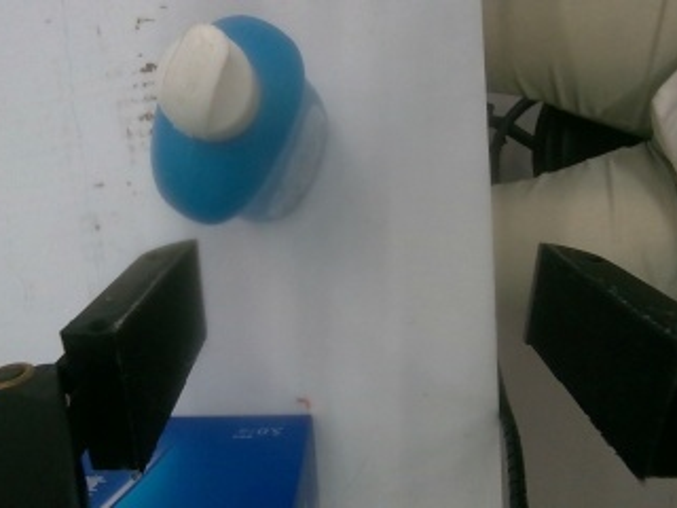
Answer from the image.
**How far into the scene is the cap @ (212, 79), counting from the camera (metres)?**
0.138

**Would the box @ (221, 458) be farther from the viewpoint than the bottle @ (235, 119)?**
Yes

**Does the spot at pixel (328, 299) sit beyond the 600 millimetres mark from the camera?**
No

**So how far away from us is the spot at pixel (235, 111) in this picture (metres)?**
0.147

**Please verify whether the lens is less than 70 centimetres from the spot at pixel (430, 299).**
Yes

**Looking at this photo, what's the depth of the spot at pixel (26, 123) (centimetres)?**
33.6

